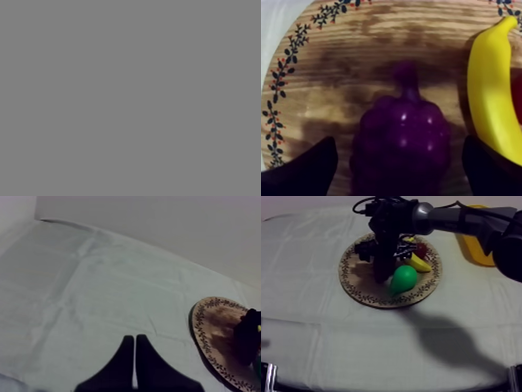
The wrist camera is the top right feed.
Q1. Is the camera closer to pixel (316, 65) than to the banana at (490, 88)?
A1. No.

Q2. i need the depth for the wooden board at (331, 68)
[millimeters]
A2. 164 millimeters.

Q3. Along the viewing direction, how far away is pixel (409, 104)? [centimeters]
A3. 11.8 centimeters.

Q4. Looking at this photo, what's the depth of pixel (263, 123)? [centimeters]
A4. 16.5 centimeters.

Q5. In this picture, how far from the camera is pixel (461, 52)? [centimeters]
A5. 15.6 centimeters.

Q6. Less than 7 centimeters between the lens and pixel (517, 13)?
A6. No.

